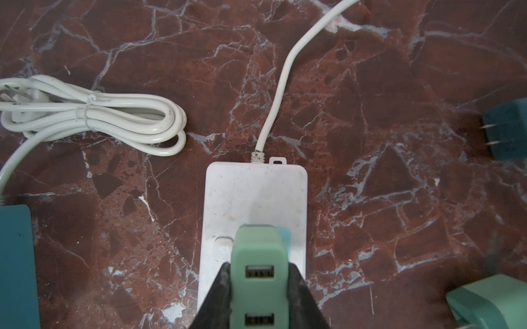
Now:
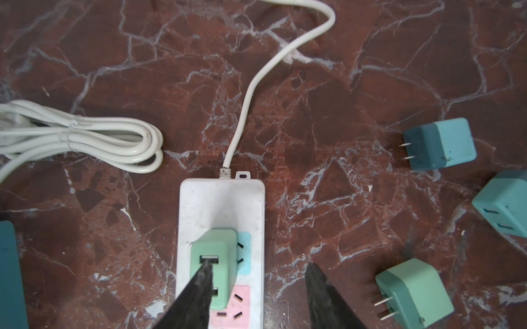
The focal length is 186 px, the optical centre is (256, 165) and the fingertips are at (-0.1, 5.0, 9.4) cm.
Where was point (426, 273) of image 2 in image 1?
[524, 295]
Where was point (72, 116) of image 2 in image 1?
[91, 91]
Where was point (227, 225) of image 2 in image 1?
[261, 219]
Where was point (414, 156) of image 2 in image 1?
[500, 141]
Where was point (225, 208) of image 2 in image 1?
[259, 198]
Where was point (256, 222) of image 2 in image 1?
[297, 216]
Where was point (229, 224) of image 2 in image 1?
[263, 217]
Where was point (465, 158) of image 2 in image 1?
out of view
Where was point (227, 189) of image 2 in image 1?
[262, 175]
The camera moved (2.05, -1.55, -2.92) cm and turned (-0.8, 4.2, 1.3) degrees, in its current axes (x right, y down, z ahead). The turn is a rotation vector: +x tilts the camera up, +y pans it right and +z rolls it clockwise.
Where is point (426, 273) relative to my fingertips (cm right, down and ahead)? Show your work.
Same point in image 1: (524, 295)
Lens distortion: small, but non-square pixels can throw off triangulation
Depth ~ 16.9 cm
Right of the camera ~ 15.5 cm
Down from the camera ~ 9.2 cm
Offset = (right, down, depth) - fingertips = (15.5, 9.2, 16.9) - (-0.1, 5.0, 9.4) = (15.6, 4.2, 7.5) cm
If I closed now, would that point be between the fingertips? no
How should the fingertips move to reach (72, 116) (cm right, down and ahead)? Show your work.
Same point in image 1: (91, 91)
Lens distortion: small
Without the rotation = (91, 91) rotated by (0.8, -4.2, -1.3) degrees = (62, 87)
Shift in y = 87 - 116 = -29 px
Pixels from centre = 87 - 165 = -78 px
Depth = (focal length * move down - pixels from centre * move ahead) / shift = (186 * (-1.55) - (-78) * (-2.92)) / (-29) = (-288.3 - 227.76) / (-29) = -516.06 / (-29) = 17.8 cm
Right of the camera ~ -17.7 cm
Down from the camera ~ -4.4 cm
Offset = (right, down, depth) - fingertips = (-17.7, -4.4, 17.8) - (-0.1, 5.0, 9.4) = (-17.6, -9.4, 8.4) cm
If I closed now, would that point be between the fingertips? no
